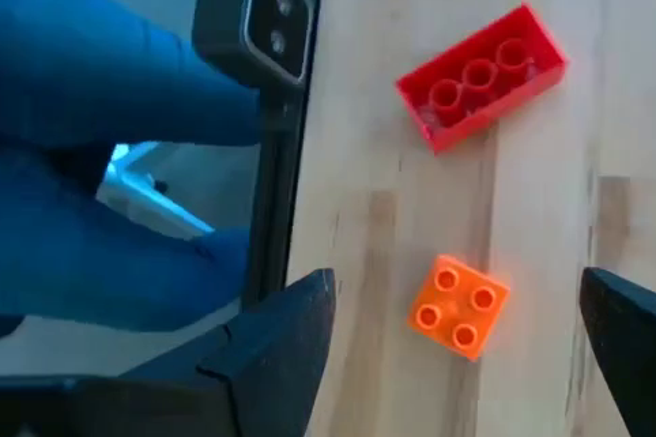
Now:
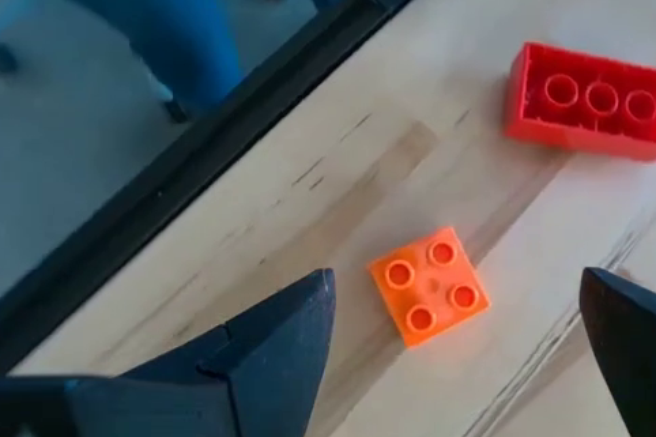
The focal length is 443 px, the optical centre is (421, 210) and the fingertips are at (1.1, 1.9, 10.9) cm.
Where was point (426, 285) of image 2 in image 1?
[450, 310]
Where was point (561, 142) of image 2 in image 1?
[479, 125]
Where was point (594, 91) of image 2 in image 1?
[470, 74]
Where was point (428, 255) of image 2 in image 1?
[437, 288]
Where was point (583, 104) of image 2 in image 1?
[468, 90]
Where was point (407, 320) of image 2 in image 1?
[456, 343]
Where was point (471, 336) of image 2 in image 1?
[514, 324]
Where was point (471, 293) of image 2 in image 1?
[487, 292]
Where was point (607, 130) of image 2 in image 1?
[502, 93]
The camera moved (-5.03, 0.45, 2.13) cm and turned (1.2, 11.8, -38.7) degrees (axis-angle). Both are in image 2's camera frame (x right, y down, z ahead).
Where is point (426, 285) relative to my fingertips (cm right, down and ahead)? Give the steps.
Match in image 1: (450, 310)
Lens distortion: small
Corrected for the turn = (450, 310) rotated by (-1.2, -11.8, 38.7) degrees = (291, 287)
Shift in x = 291 - 426 = -135 px
Pixels from centre = 291 - 421 = -130 px
Depth = (focal length * move right - pixels from centre * move ahead) / shift = (443 * (-5.03) - (-130) * 2.13) / (-135) = (-2228.29 - (-276.9)) / (-135) = -1951.39 / (-135) = 14.5 cm
Right of the camera = (x - centre x) * depth / focal length = (426 - 421) * 14.5 / 443 = 0.2 cm
Down from the camera = (y - centre y) * depth / focal length = (285 - 210) * 14.5 / 443 = 2.5 cm
Offset = (right, down, depth) - fingertips = (0.2, 2.5, 14.5) - (1.1, 1.9, 10.9) = (-0.9, 0.6, 3.6) cm
Would the fingertips close on that exact spot? no
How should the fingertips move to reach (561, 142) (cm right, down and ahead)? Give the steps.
Match in image 1: (479, 125)
Lens distortion: small
Corrected for the turn = (479, 125) rotated by (-1.2, -11.8, 38.7) degrees = (431, 160)
Shift in x = 431 - 561 = -130 px
Pixels from centre = 431 - 421 = 10 px
Depth = (focal length * move right - pixels from centre * move ahead) / shift = (443 * (-5.03) - 10 * 2.13) / (-130) = (-2228.29 - 21.3) / (-130) = -2249.59 / (-130) = 17.3 cm
Right of the camera = (x - centre x) * depth / focal length = (561 - 421) * 17.3 / 443 = 5.5 cm
Down from the camera = (y - centre y) * depth / focal length = (142 - 210) * 17.3 / 443 = -2.7 cm
Offset = (right, down, depth) - fingertips = (5.5, -2.7, 17.3) - (1.1, 1.9, 10.9) = (4.4, -4.6, 6.4) cm
Would the fingertips close on that exact spot? no
